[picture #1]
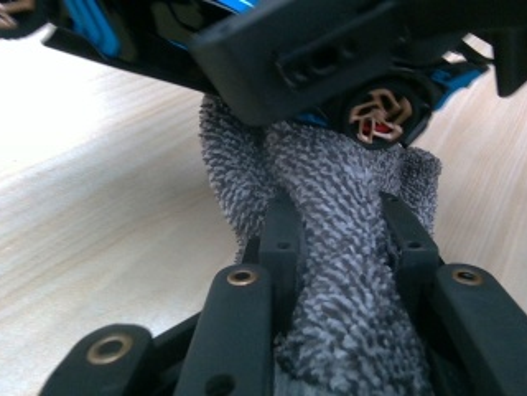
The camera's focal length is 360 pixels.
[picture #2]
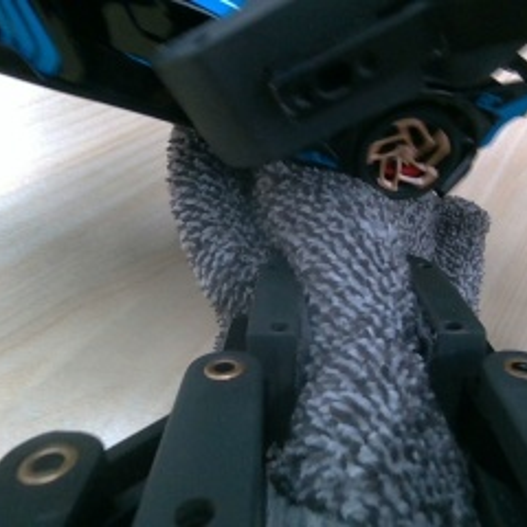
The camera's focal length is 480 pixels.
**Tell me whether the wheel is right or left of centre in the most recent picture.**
right

